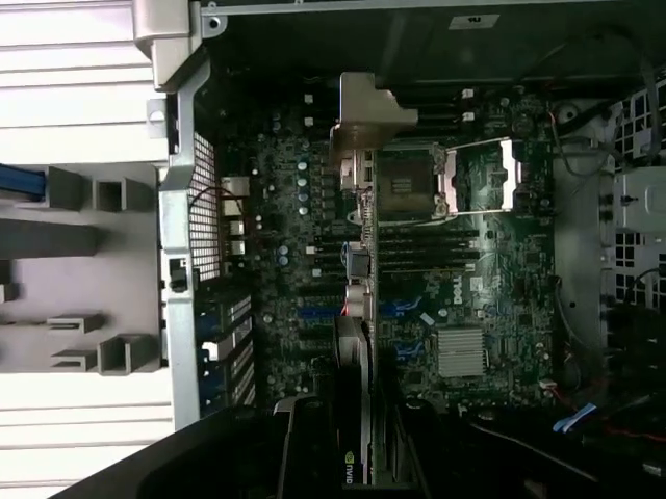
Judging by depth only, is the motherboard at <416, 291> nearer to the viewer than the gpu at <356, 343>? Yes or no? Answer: No
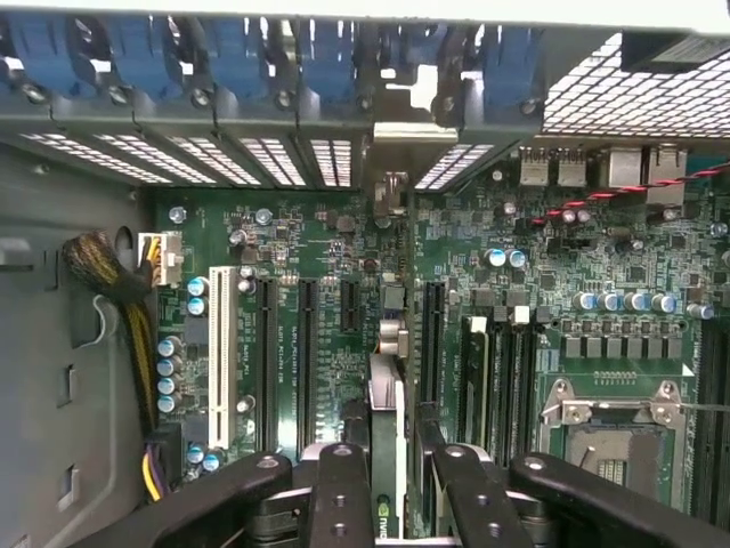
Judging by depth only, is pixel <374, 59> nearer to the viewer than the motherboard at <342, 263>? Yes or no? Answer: Yes
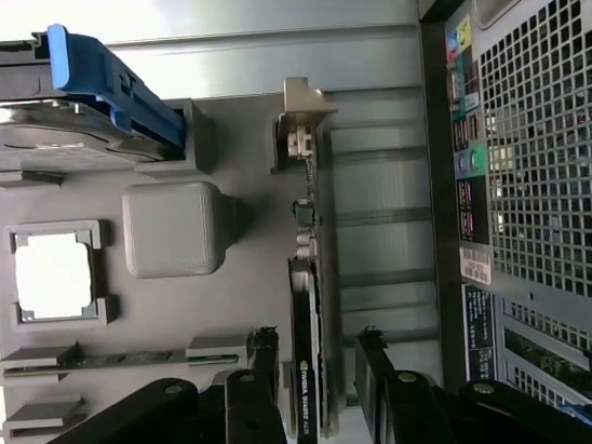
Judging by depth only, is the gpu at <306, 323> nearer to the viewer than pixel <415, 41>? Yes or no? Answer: Yes
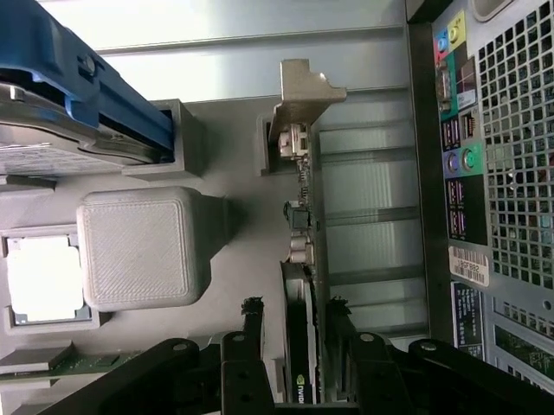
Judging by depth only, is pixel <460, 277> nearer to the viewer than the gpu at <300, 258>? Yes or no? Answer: No
